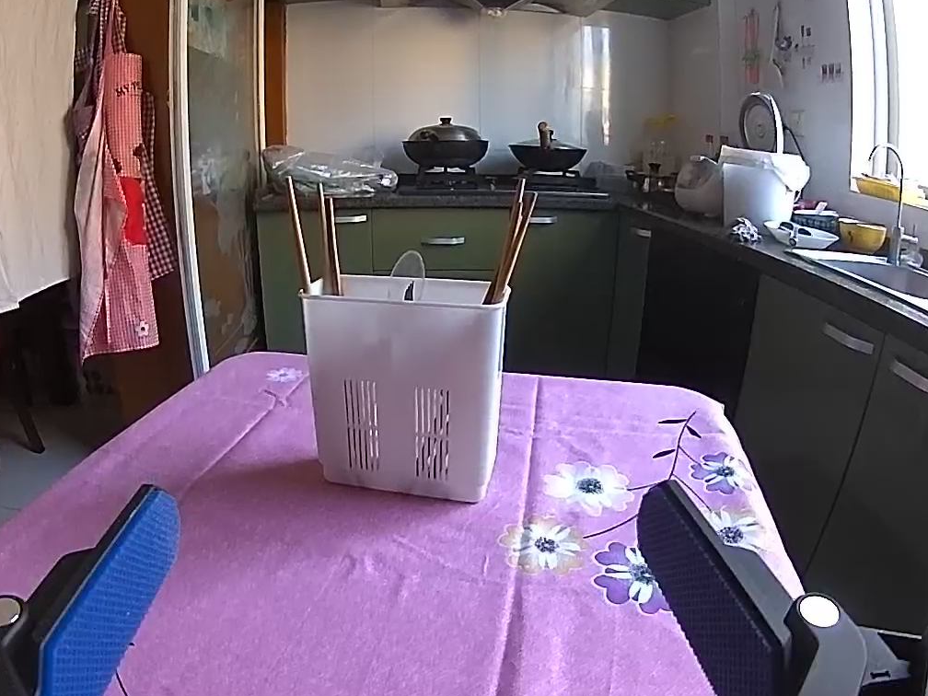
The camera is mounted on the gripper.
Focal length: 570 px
How wide is the white utensil holder located at (403,379) from the gripper's point of view?
1) 13.8 cm 2) 6.6 cm 3) 9.5 cm
1

Find the real distance, not the image one, between the red checked apron located at (117,305) and the white utensil holder located at (403,379).
1) 55.7 cm 2) 115.3 cm 3) 493.2 cm 4) 238.4 cm
2

Depth of the white utensil holder located at (403,379) from the viewer?
1) 8.2 cm 2) 18.0 cm 3) 85.9 cm 4) 39.3 cm
4

